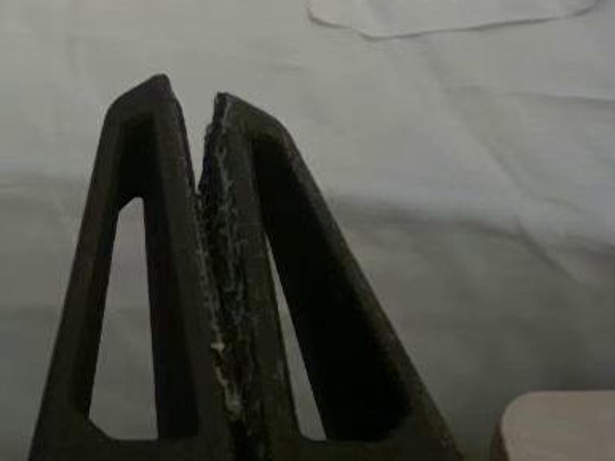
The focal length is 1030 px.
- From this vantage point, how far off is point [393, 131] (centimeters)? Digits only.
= 41
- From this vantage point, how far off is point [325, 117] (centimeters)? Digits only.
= 41
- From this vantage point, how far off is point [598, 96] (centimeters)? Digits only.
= 43
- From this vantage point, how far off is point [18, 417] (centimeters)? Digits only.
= 45
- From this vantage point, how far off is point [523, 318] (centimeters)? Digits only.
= 44
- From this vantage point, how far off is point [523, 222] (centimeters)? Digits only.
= 42
